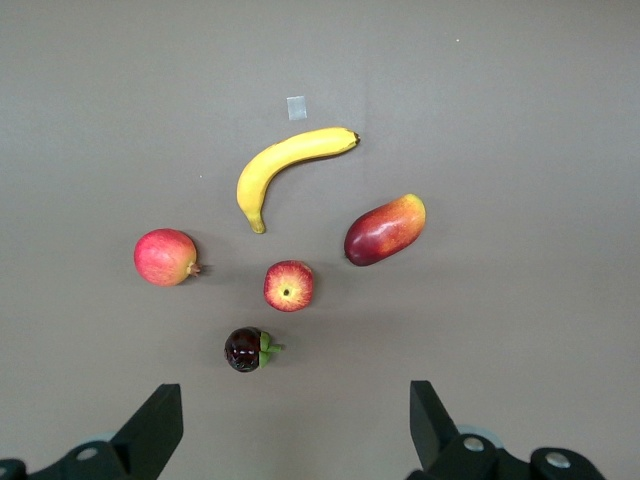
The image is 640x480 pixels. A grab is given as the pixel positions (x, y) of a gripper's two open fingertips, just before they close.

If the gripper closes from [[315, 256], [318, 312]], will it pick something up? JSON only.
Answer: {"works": false, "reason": "slips"}

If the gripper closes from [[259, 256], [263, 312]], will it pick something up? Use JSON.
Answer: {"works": false, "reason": "slips"}

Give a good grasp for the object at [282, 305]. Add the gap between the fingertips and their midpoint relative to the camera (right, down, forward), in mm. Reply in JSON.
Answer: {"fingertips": [[259, 271], [319, 296]], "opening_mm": 88, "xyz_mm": [-46, 54, 530]}

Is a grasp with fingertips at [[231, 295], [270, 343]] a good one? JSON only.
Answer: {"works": false, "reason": "slips"}

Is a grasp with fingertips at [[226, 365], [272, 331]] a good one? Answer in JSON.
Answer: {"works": true}

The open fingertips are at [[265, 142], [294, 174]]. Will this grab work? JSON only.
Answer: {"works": true}

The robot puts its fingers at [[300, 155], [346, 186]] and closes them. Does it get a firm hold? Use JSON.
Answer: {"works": false, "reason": "finger_hits_object"}

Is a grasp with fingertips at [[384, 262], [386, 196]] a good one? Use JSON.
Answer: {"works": true}

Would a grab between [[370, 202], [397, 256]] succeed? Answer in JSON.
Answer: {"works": true}

